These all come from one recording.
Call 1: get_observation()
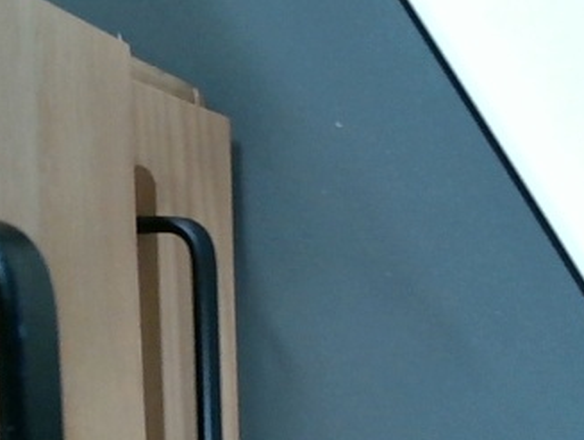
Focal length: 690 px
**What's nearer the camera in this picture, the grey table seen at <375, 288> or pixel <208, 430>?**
pixel <208, 430>

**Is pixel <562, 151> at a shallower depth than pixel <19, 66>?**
no

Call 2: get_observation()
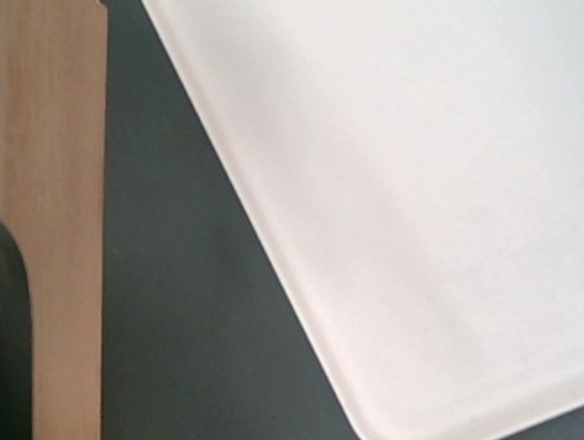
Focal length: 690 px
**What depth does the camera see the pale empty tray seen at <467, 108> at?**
34.9 cm

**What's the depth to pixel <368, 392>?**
36.2 cm

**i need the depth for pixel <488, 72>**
34.6 cm

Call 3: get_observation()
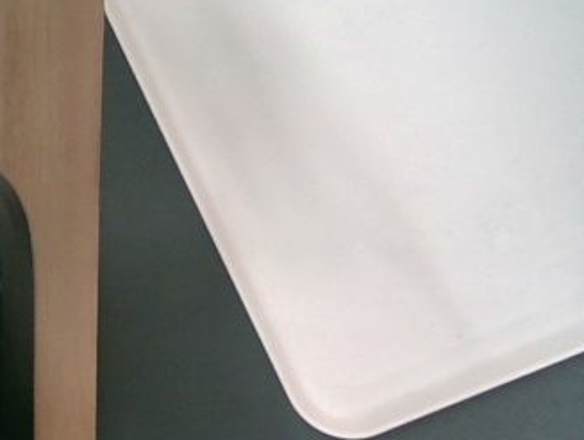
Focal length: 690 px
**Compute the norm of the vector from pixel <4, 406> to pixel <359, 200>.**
26.3 cm

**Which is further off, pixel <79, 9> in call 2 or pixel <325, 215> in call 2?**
pixel <325, 215> in call 2

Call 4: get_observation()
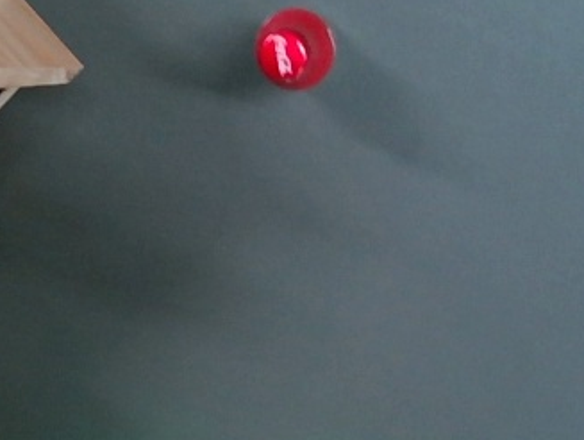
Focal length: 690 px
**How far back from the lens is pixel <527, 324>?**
61.6 cm

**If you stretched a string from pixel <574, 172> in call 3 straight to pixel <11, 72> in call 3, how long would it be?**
26.1 cm

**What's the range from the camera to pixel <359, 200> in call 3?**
35.7 cm

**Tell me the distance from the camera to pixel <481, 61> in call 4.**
55.9 cm

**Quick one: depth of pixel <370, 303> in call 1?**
38.4 cm

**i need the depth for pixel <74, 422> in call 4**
68.1 cm

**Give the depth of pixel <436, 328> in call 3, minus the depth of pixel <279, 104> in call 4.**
-22.8 cm

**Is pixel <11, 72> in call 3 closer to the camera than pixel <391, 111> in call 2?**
yes

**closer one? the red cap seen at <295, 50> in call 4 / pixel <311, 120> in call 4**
the red cap seen at <295, 50> in call 4

